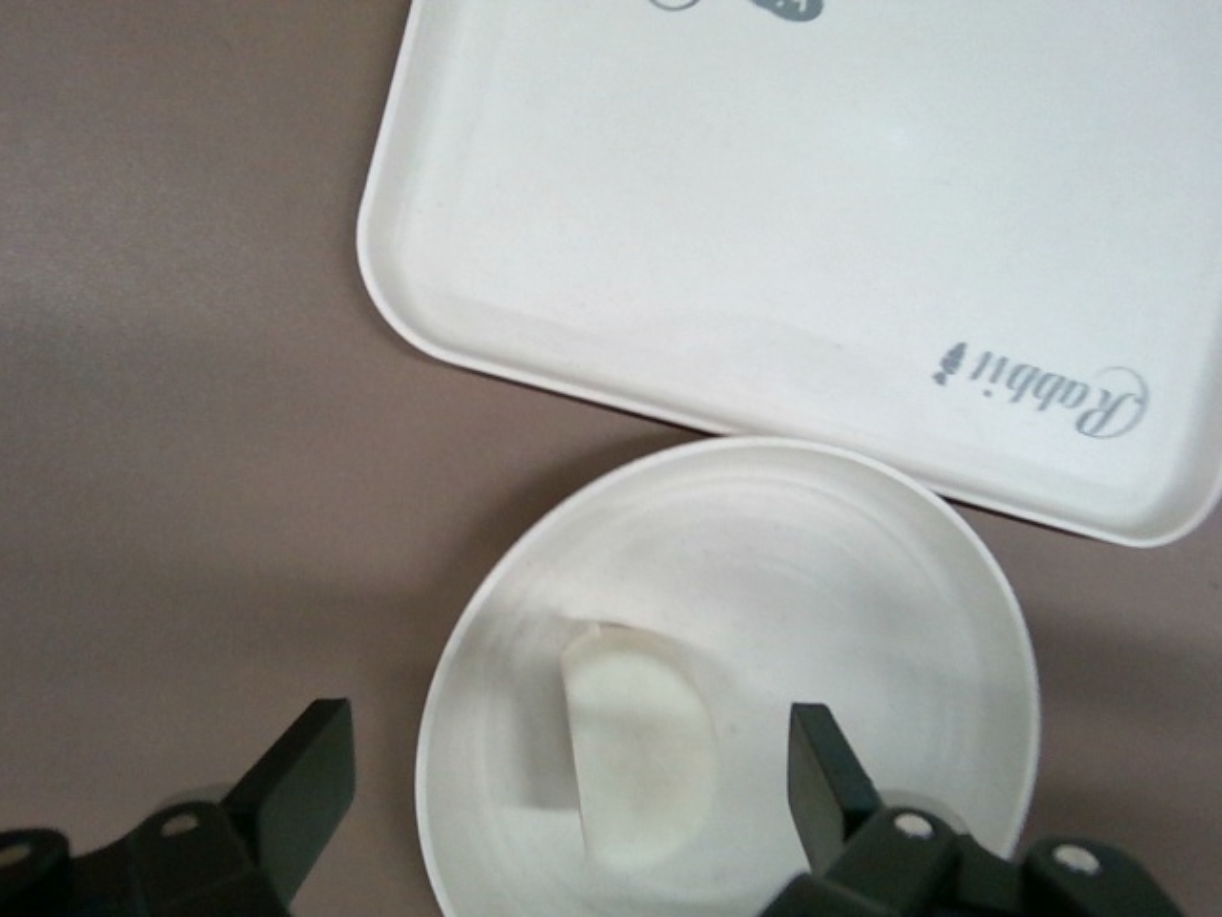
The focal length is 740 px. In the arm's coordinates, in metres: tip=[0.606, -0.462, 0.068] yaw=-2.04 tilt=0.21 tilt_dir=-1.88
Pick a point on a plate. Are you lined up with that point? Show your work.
Plate: pixel (799, 572)
Where the gripper would land: (540, 656)
Error right in the image ≈ 0.085 m
Error up in the image ≈ 0.022 m
Image right, in the arm's axes = (cos(yaw), sin(yaw)) = (cos(-2.04), sin(-2.04)) = (-0.452, -0.892)
Image up, in the arm's axes = (-sin(yaw), cos(yaw)) = (0.892, -0.452)
Move = error right × image right + error up × image up = 0.085 × (-0.452, -0.892) + 0.022 × (0.892, -0.452) = (-0.019, -0.086) m
New position = tip + move = (0.606, -0.462) + (-0.019, -0.086) = (0.587, -0.548) m
Distance to move = √((-0.019)² + (-0.086)²) = 0.088 m
Lined up (within 0.02 m)? 0.088 ≥ 0.02, so no
